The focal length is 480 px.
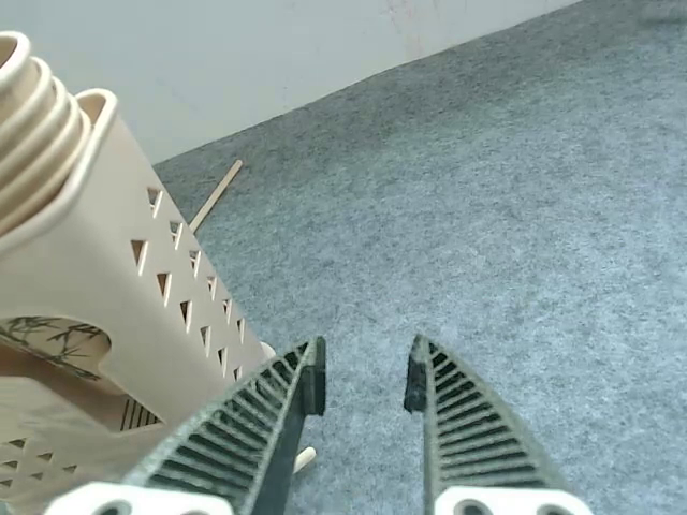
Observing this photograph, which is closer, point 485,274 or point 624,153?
point 485,274

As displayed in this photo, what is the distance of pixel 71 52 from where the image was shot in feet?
1.212

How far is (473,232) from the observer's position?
0.991ft

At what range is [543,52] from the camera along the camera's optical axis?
17.05 inches

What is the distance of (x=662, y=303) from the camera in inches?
9.46

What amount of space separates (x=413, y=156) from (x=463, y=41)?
18.4cm

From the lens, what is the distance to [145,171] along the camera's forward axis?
0.175m

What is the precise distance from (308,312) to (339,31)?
10.87 inches

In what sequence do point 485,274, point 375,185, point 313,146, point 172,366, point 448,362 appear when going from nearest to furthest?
point 448,362 → point 172,366 → point 485,274 → point 375,185 → point 313,146

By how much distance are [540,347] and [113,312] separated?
0.190 meters

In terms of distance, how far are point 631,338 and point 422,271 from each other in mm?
112

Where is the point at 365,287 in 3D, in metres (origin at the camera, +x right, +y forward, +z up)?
(0.006, 0.290, -0.017)

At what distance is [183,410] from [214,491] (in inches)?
4.53

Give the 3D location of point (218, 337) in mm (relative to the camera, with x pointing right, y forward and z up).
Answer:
(-59, 208, -34)

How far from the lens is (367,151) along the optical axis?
1.271 ft

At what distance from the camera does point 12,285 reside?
12.3cm

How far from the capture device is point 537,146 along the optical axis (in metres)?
0.345

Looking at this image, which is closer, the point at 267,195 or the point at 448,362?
the point at 448,362

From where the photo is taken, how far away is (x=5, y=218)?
0.394 ft

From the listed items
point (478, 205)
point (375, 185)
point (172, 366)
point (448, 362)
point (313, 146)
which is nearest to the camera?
point (448, 362)

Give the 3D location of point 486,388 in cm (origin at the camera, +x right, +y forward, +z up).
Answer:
(2.8, 10.4, -2.8)

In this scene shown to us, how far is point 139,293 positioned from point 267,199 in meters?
0.224

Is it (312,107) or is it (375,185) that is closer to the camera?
(375,185)
